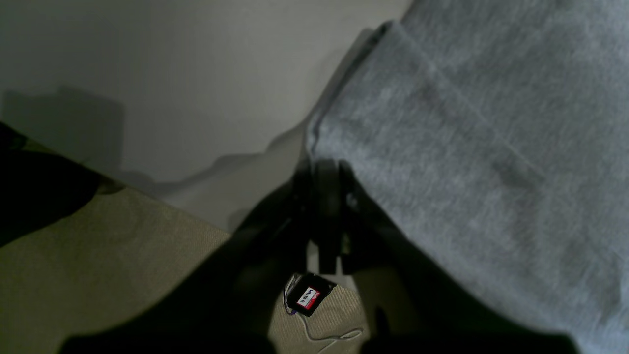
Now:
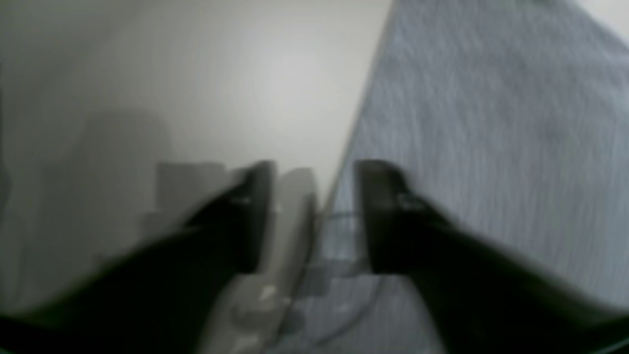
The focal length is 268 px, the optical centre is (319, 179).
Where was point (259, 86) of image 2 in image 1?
out of view
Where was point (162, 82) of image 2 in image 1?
out of view
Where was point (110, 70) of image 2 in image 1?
out of view
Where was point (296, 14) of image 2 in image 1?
out of view
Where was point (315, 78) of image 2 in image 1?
out of view
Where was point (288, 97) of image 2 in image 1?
out of view
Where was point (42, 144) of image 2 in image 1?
out of view
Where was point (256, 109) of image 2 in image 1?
out of view
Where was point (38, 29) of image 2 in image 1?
out of view
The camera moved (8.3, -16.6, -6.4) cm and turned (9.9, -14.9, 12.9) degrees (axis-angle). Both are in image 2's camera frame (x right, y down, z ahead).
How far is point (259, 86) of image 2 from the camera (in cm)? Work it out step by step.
Same point in image 1: out of view, so can't triangulate
Depth by eye ≈ 19.0 cm
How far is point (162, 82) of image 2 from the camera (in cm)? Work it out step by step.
Same point in image 1: out of view, so can't triangulate
Depth by eye ≈ 19.4 cm
